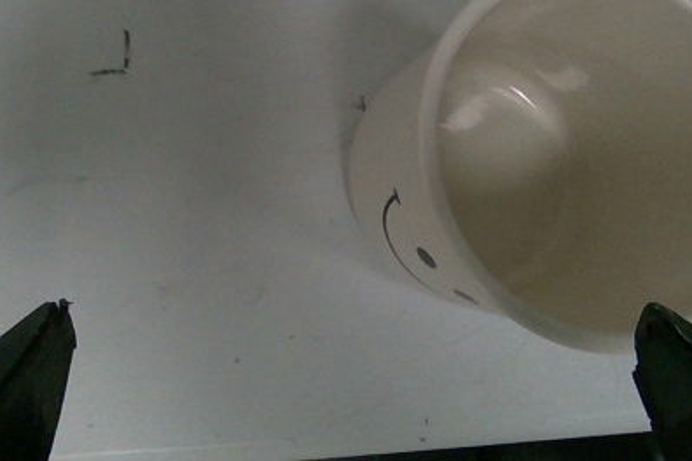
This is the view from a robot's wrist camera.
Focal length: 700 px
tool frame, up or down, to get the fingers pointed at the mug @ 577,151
down
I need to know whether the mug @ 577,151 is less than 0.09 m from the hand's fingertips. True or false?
false
